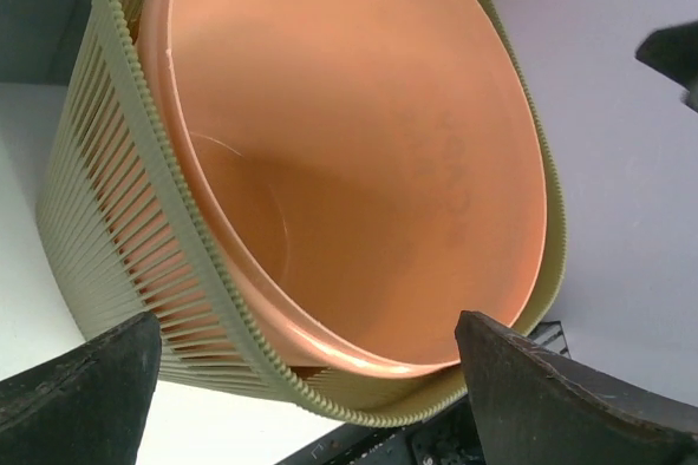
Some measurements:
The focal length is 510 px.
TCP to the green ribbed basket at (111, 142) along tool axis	9.2 cm
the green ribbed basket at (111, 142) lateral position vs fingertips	left 8.3 cm
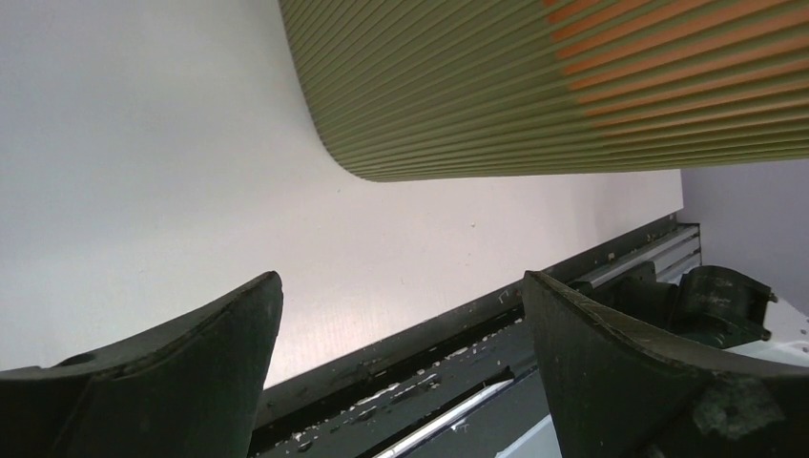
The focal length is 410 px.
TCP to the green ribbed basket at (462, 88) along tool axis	7.3 cm
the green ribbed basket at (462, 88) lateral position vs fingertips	right 2.5 cm
